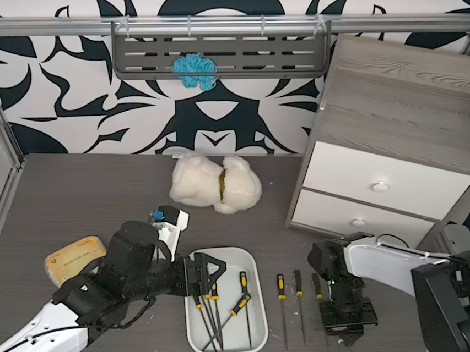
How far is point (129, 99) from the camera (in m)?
1.120
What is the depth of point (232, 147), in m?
1.260
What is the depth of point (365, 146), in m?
0.809
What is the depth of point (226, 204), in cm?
107.1
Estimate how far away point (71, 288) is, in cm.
55.8
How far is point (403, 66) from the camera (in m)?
0.918
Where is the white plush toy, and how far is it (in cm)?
(231, 186), 105.0 cm
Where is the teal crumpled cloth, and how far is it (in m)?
(193, 70), 0.925 m
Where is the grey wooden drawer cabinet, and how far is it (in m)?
(400, 138), 0.823 m
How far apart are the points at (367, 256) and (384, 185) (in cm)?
24.6
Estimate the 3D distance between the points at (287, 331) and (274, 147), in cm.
56.4
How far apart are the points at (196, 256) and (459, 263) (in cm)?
36.9
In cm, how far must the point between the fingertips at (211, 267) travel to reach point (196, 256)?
9.0
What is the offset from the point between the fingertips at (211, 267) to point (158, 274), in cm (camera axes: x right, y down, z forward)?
-8.5, -0.6, -11.1
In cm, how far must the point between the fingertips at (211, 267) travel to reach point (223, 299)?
21.6
